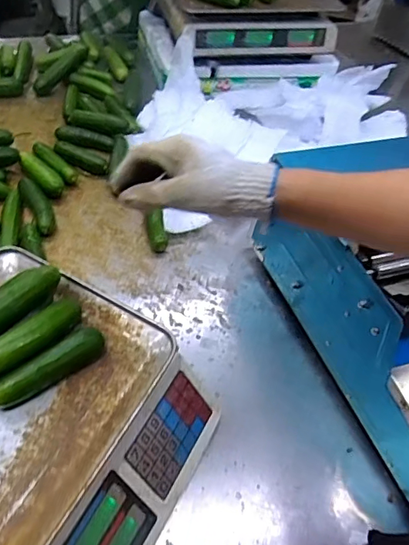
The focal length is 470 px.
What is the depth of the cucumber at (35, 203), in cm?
74.5
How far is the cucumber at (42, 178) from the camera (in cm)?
78.9
